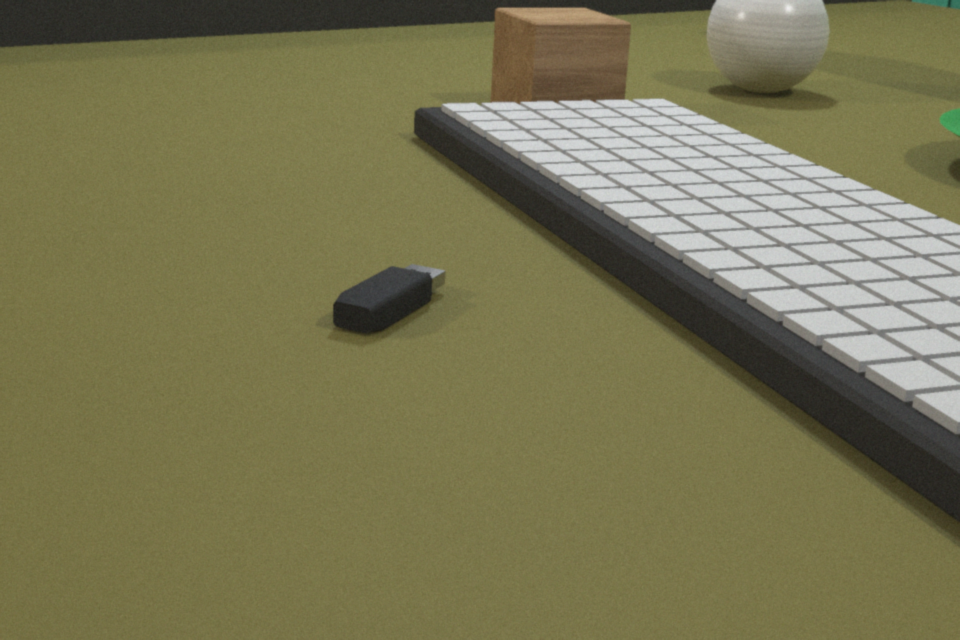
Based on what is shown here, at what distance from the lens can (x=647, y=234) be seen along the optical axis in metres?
0.454

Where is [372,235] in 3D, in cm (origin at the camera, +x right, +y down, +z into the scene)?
(-3.7, -2.9, 49.2)

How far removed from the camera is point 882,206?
498 mm

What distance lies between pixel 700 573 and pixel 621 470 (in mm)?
47

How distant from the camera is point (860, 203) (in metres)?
0.504

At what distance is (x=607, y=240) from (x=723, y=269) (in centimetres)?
5.2

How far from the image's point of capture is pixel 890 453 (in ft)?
1.072

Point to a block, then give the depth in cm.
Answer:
(558, 55), 66.6 cm

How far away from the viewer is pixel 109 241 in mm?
470

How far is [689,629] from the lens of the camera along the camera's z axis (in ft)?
0.860

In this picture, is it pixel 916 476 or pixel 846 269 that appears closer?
pixel 916 476

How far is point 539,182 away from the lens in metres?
0.518

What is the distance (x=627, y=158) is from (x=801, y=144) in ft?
0.511

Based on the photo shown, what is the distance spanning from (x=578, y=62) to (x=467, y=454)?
0.378 meters

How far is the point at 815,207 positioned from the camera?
497 mm

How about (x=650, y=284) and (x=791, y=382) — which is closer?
(x=791, y=382)

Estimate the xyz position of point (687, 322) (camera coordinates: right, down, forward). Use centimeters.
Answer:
(6.1, 0.1, 41.3)

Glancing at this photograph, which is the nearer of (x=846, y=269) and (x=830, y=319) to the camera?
(x=830, y=319)
